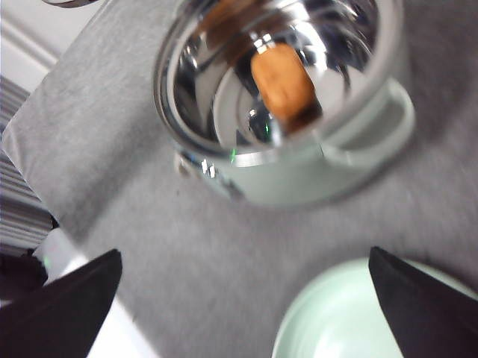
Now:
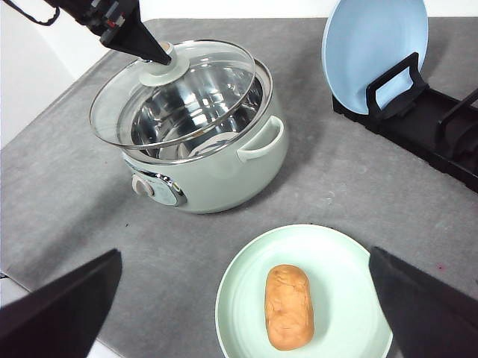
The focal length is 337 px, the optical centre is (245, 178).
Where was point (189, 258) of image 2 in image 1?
[246, 260]
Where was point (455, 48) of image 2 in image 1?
out of view
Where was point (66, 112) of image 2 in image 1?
[118, 17]
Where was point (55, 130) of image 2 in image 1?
[106, 43]
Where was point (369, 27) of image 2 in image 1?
out of view
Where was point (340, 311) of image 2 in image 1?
out of view
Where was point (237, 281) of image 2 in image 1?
[304, 321]
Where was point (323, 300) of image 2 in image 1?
out of view
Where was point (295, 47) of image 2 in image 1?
out of view
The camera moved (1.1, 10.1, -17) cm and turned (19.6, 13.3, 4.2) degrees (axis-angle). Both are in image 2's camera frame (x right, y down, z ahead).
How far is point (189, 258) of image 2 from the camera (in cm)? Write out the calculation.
Match in image 1: (246, 260)
Lens distortion: small
Without the rotation = (246, 260) rotated by (-19.6, -13.3, -4.2) degrees = (171, 407)
Shift in y = 407 - 258 = 149 px
Pixels from centre = 407 - 178 = 229 px
Depth = (focal length * move down - pixels from centre * move ahead) / shift = (337 * 10.1 - 229 * (-17)) / 149 = (3403.7 - (-3893)) / 149 = 7296.7 / 149 = 49.0 cm
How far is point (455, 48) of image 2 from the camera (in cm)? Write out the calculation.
Match in image 1: out of view, so can't triangulate
Depth by eye ~ 60.8 cm
